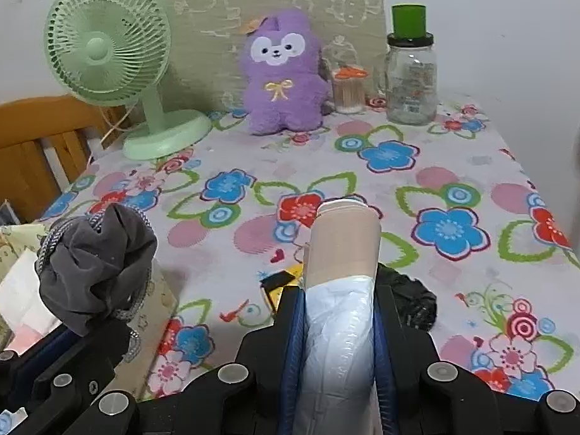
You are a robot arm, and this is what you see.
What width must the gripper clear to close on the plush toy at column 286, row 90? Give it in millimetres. 120
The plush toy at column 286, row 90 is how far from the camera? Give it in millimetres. 591
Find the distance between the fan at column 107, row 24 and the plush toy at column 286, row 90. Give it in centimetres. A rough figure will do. 30
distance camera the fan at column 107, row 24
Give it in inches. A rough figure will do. 17
